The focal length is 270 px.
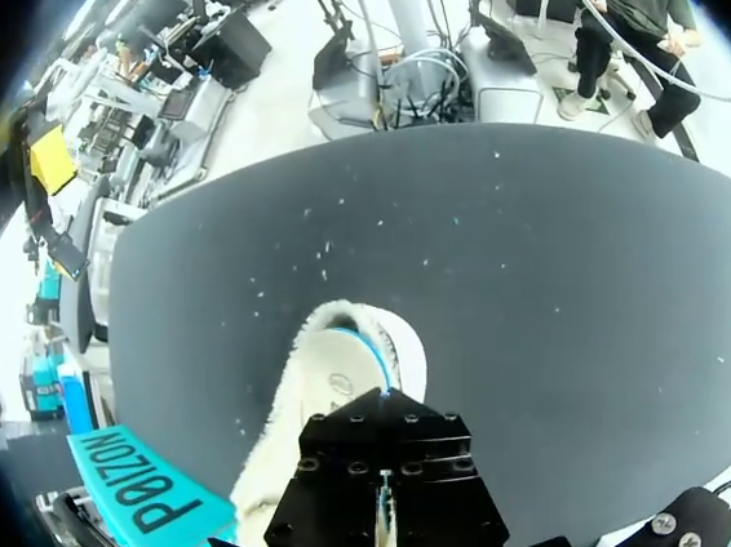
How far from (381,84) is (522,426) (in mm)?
914

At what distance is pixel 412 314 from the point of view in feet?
0.586

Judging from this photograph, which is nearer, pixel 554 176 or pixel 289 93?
pixel 554 176

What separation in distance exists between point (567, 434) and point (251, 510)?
0.673ft

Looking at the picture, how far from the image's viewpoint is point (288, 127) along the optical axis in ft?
4.094

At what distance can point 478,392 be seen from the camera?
15.6cm

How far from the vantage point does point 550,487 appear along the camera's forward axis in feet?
0.397

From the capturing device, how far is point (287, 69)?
4.587ft

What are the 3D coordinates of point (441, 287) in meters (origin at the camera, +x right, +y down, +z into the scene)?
(0.050, 0.009, 0.175)

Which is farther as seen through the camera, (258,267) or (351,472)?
(258,267)

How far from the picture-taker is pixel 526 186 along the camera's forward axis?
0.541 ft

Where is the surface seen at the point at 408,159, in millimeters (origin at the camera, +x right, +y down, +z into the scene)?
(32, -89, 197)

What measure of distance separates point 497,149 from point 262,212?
8.13 inches

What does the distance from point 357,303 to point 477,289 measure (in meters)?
0.083

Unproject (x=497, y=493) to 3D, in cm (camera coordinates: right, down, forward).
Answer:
(9.6, 16.2, 13.5)

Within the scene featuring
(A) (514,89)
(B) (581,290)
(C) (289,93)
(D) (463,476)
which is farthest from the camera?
(C) (289,93)

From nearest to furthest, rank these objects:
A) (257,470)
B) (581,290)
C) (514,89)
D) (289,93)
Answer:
(257,470)
(581,290)
(514,89)
(289,93)

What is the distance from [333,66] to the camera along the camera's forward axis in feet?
2.493

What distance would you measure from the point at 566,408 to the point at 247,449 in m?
0.278

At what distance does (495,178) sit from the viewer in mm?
173

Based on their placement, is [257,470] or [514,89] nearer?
[257,470]

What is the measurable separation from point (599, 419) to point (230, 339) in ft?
1.038

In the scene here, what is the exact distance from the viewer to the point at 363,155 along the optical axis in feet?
0.692
